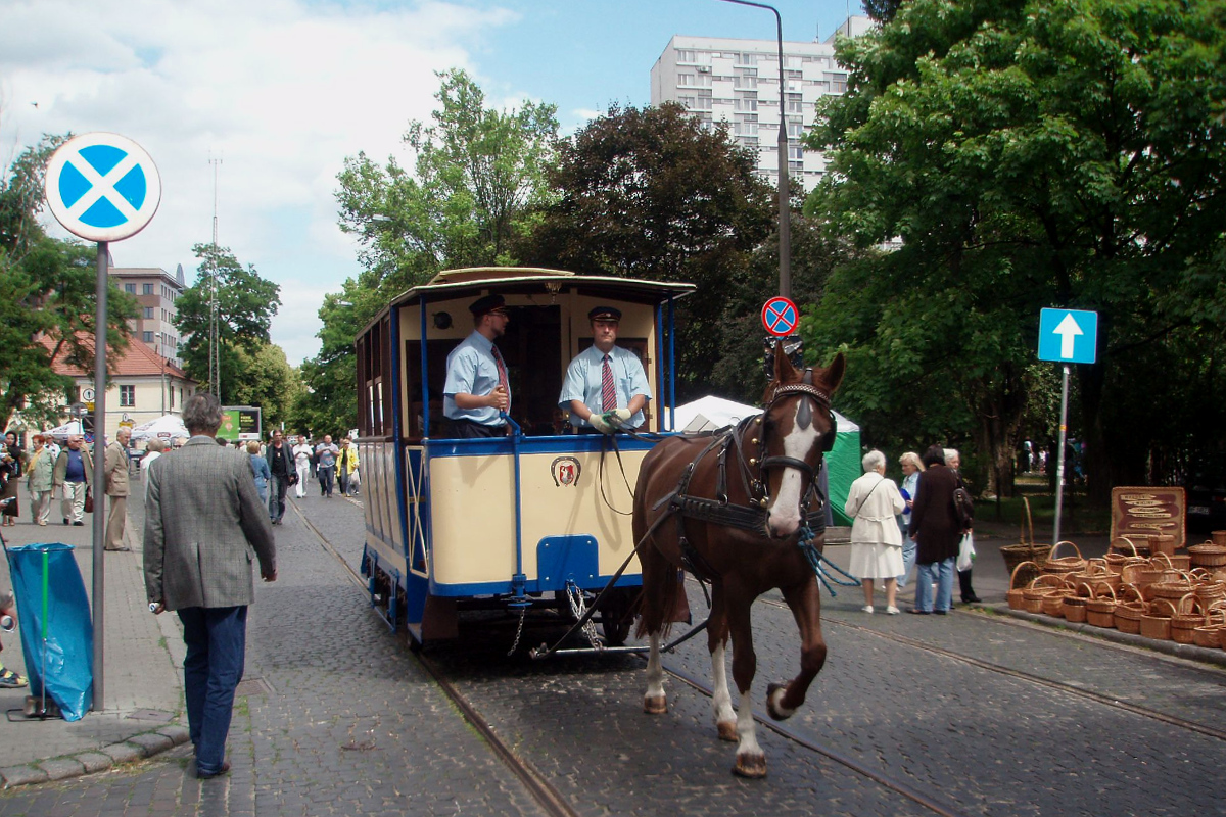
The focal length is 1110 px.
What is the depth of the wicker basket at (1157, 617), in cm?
957.0
